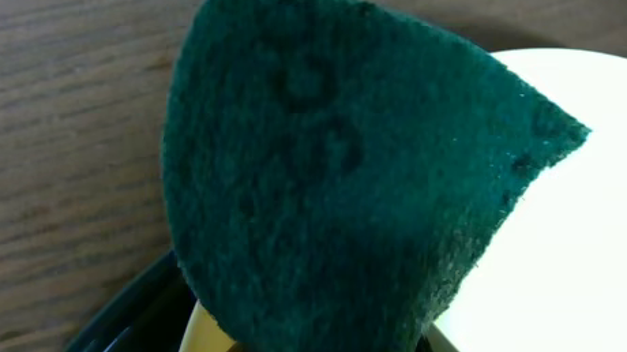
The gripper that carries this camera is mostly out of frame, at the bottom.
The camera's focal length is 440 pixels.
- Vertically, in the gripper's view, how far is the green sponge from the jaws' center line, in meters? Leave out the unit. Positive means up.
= 0.050
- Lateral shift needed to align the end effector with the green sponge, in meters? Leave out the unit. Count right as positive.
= 0.003
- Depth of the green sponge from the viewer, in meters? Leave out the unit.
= 0.062
